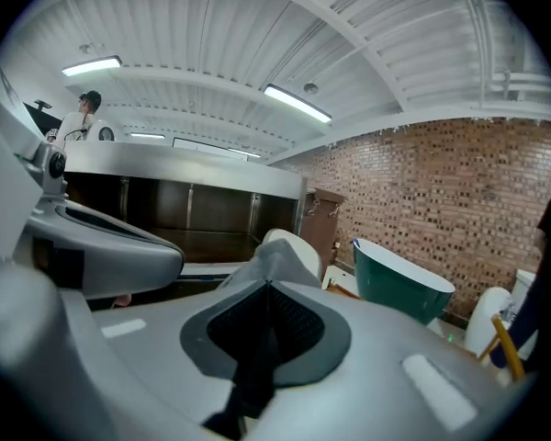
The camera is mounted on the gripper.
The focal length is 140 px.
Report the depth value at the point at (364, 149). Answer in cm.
200 cm
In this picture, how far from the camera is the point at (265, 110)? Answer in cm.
245 cm
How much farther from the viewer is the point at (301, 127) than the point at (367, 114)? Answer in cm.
110 cm
